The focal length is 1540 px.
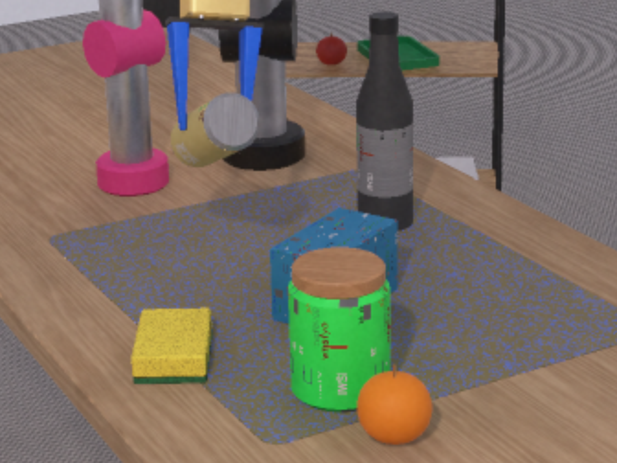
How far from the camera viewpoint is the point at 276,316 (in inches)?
57.23

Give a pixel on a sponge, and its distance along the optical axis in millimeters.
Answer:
(171, 346), 1351 millimeters

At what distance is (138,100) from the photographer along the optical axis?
174.9 cm

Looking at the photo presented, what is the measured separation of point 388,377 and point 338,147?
2.359 ft

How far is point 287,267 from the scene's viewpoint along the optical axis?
1426 millimetres

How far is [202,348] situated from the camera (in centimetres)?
134.7

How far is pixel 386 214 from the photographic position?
1.646 meters

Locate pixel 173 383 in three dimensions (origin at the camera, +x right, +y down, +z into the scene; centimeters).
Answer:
(-11.8, 13.2, 134.2)

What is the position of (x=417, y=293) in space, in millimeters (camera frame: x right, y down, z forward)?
(106, 60, 1508)

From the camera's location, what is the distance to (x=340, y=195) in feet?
5.769

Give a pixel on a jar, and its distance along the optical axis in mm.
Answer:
[336,326], 1255 mm

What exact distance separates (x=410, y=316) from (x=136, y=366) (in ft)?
0.907

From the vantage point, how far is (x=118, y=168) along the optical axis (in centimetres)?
176.2

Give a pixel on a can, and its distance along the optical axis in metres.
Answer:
[215,131], 1.366 metres

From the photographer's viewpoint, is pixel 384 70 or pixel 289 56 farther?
pixel 289 56

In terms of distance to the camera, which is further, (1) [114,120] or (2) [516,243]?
(1) [114,120]

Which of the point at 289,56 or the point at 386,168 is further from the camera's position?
the point at 289,56

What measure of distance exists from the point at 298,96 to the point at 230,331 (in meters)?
0.740

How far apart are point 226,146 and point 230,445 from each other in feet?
0.911

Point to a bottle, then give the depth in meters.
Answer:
(384, 129), 1.610 meters

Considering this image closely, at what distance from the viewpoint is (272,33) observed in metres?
1.789
